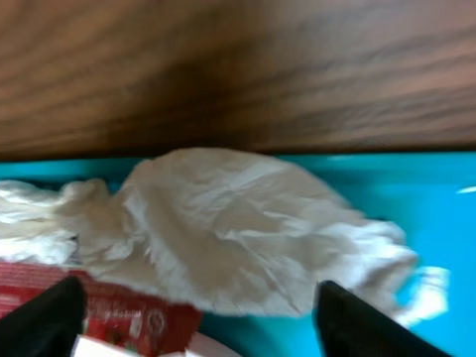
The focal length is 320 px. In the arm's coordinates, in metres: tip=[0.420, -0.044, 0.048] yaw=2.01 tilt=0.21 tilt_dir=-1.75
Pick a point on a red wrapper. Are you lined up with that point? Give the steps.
Red wrapper: pixel (148, 325)
Where the gripper would land: (199, 289)
Gap right in the picture: about -0.021 m
Gap up in the picture: about -0.029 m
Picture right, in the arm's axes = (cos(yaw), sin(yaw)) = (cos(2.01), sin(2.01)) = (-0.425, 0.905)
Picture up, in the arm's axes = (-sin(yaw), cos(yaw)) = (-0.905, -0.425)
Move = gap right * picture right + gap up * picture up = -0.021 * (-0.425, 0.905) + (-0.029) * (-0.905, -0.425) = (0.035, -0.007) m
Target = tip + move = (0.420, -0.044) + (0.035, -0.007) = (0.455, -0.051) m
Length of the move = sqrt(0.035^2 + (-0.007)^2) = 0.036 m
Lined up (within 0.02 m)? 0.036 >= 0.02, so no
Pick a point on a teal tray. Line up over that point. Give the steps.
Teal tray: pixel (445, 193)
Where the gripper would land: (199, 289)
Gap right in the picture: about 0.085 m
Gap up in the picture: about 0.021 m
Picture right, in the arm's axes = (cos(yaw), sin(yaw)) = (cos(2.01), sin(2.01)) = (-0.425, 0.905)
Picture up, in the arm's axes = (-sin(yaw), cos(yaw)) = (-0.905, -0.425)
Move = gap right * picture right + gap up * picture up = 0.085 * (-0.425, 0.905) + 0.021 * (-0.905, -0.425) = (-0.055, 0.068) m
Target = tip + move = (0.420, -0.044) + (-0.055, 0.068) = (0.365, 0.024) m
Length of the move = sqrt((-0.055)^2 + 0.068^2) = 0.087 m
Already lined up (within 0.02 m)? 0.087 >= 0.02, so no
